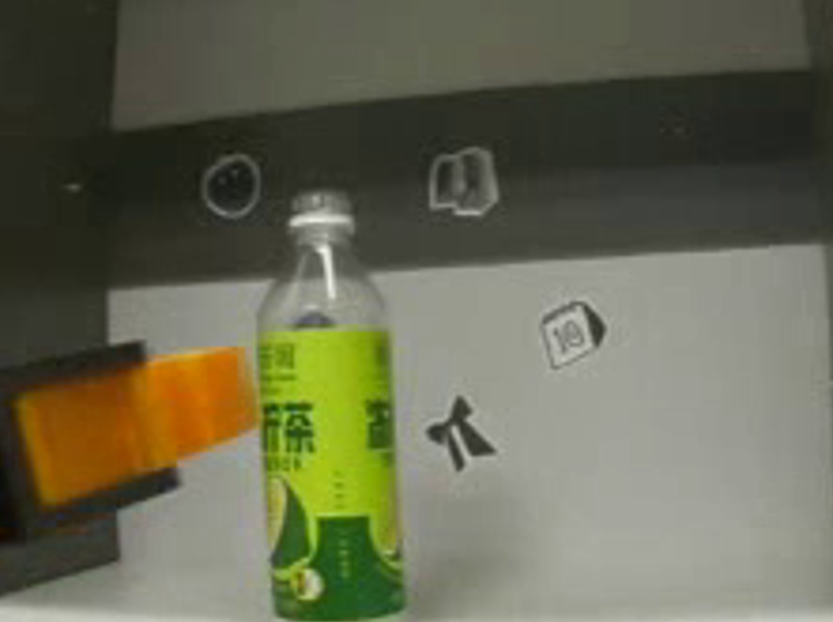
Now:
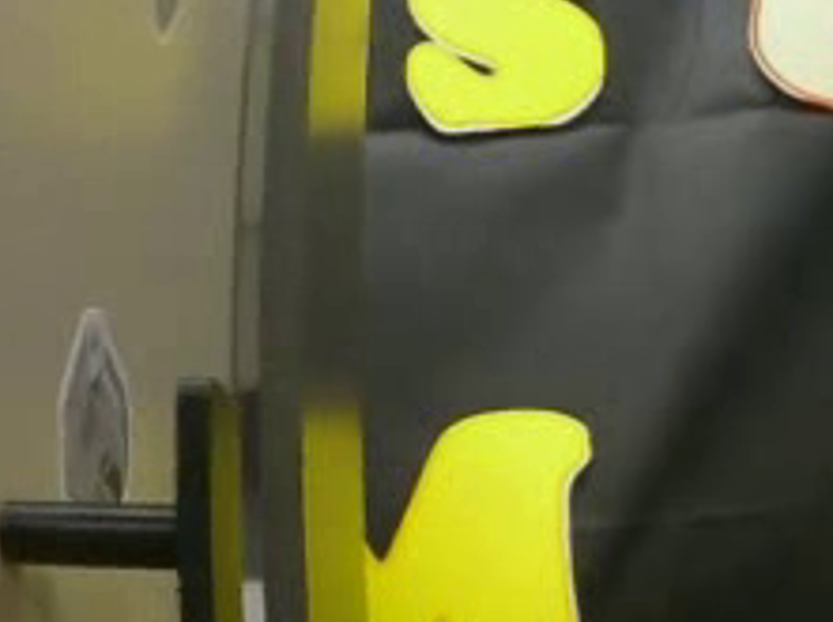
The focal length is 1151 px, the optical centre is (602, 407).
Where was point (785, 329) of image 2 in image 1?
out of view
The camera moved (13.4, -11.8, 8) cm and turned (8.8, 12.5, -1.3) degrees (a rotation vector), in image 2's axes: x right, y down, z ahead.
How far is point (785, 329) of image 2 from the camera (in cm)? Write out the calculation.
Same point in image 1: out of view, so can't triangulate
Estimated depth ≈ 87.7 cm
